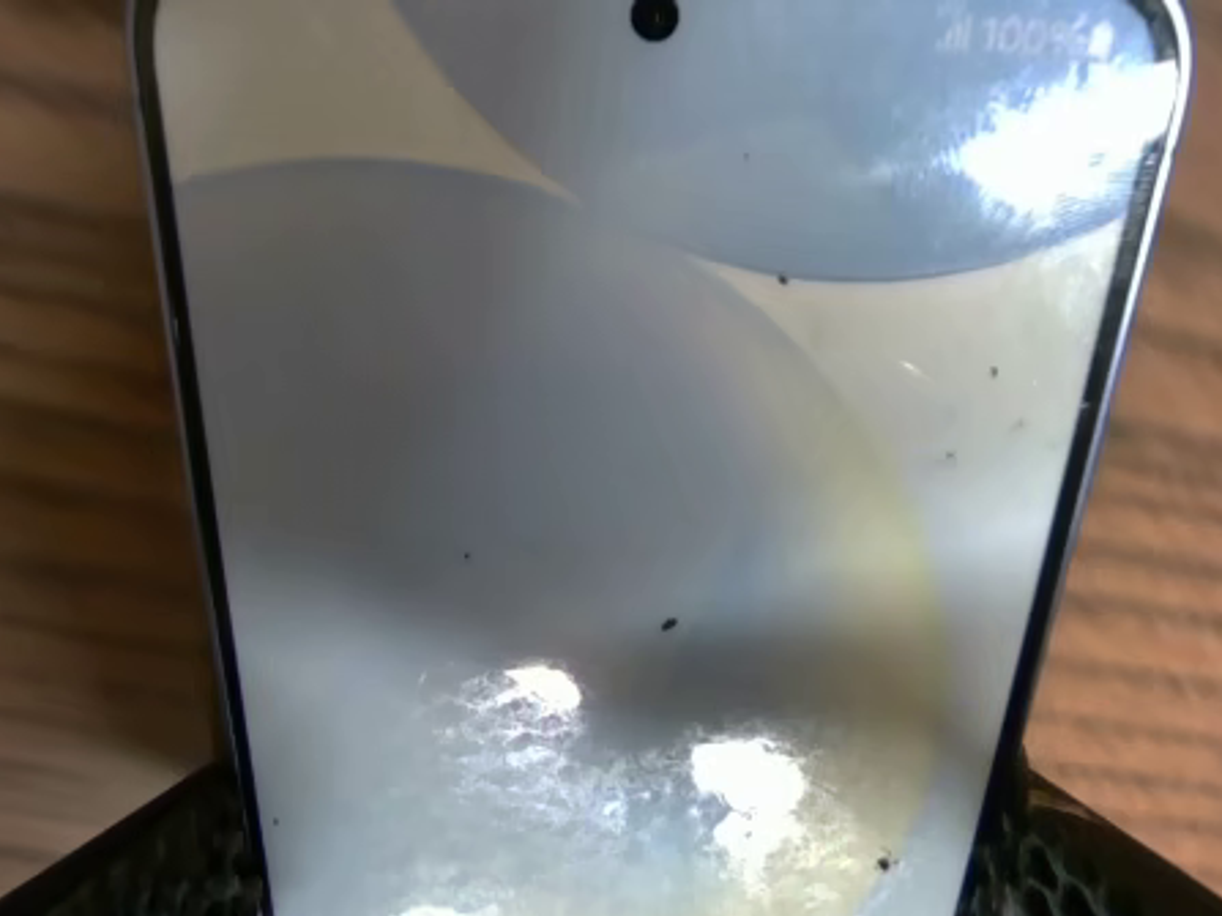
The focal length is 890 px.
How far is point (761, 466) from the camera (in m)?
0.077
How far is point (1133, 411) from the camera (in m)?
0.100
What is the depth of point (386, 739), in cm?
8.5
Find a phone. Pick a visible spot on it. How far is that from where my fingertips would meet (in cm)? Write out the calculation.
Where the fingertips would meet: pixel (622, 808), depth ≈ 9.5 cm
Phone: pixel (649, 274), depth ≈ 7.1 cm
Ahead = object depth − fingertip depth = 7.1 − 9.5 = -2.4 cm
Right of the fingertips ≈ 0.2 cm
Down from the fingertips ≈ -5.1 cm
Total distance = √(ahead² + right² + down²) = √((-2.4)² + 0.2² + (-5.1)²) = 5.6 cm
